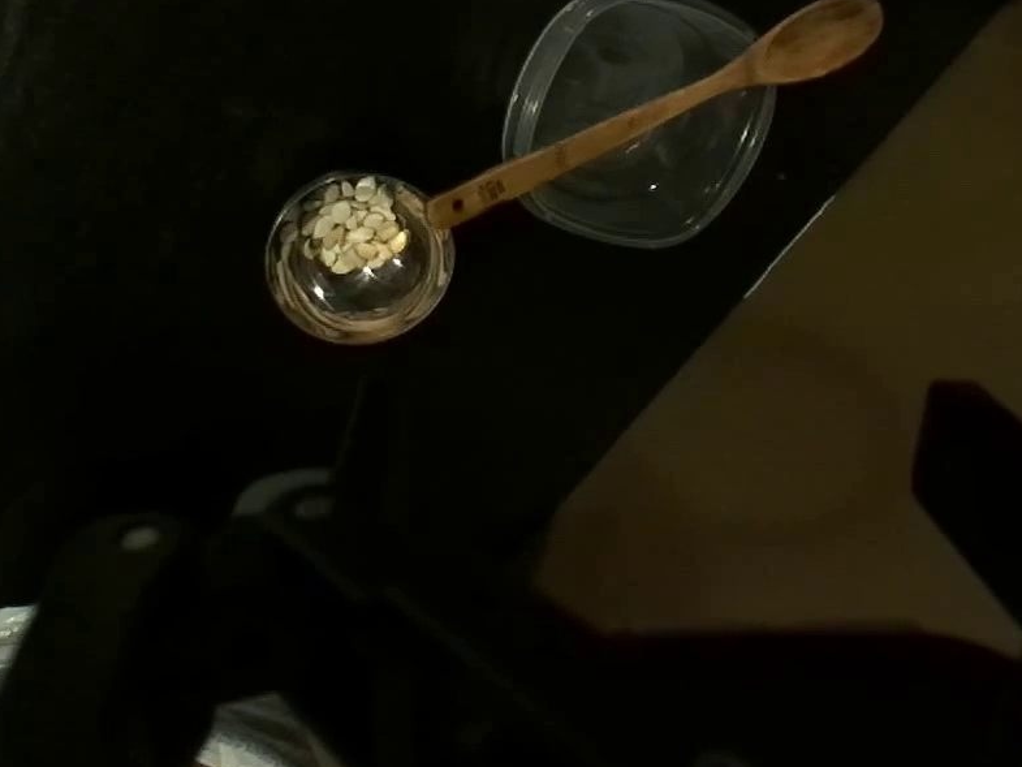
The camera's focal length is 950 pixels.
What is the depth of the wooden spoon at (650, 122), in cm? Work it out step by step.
Physical size ≈ 29.8 cm
Endpoints: (442, 227), (880, 8)
Size in the image = √((880 - 442)² + (227 - 8)²) = 490 px
Depth = focal length × physical size / size in the image = 950 × 29.8 / 490 = 57.8 cm
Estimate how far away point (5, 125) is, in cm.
58.2
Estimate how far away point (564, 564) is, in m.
0.829
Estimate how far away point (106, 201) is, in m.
0.620
